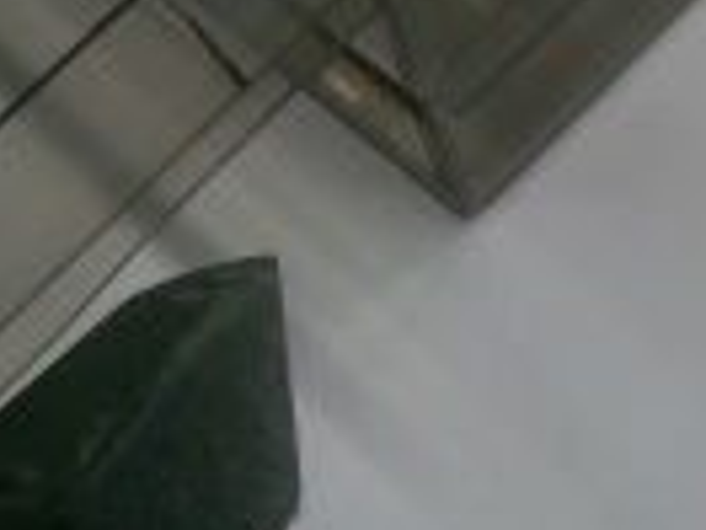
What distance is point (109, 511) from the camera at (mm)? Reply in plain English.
From where the picture was taken, point (109, 511) is about 75 mm away.
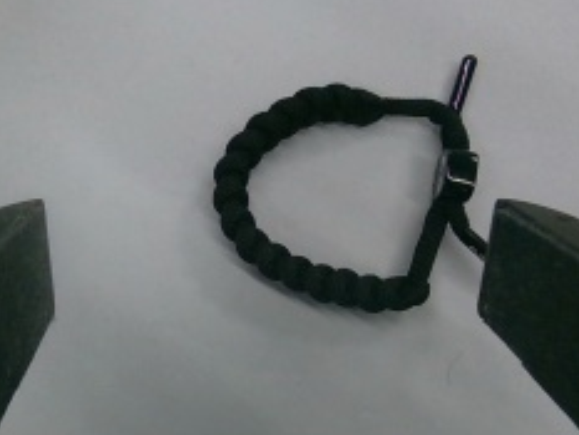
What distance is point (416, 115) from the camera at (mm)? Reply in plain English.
From where the picture was taken, point (416, 115) is about 164 mm away.
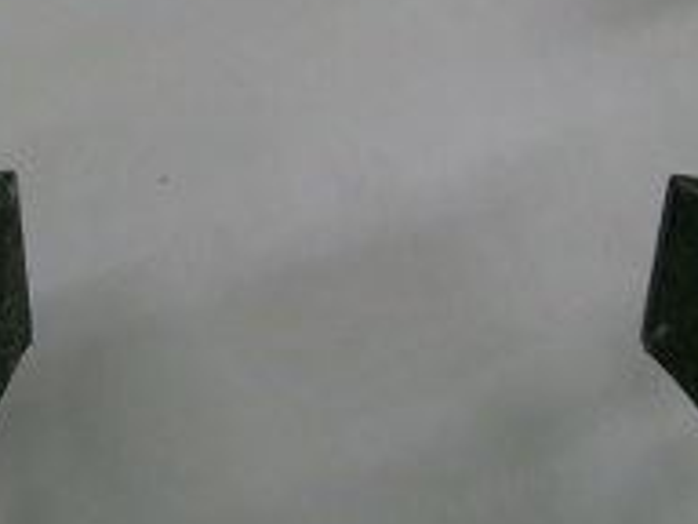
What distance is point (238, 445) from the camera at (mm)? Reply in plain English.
From where the picture was taken, point (238, 445) is about 120 mm away.
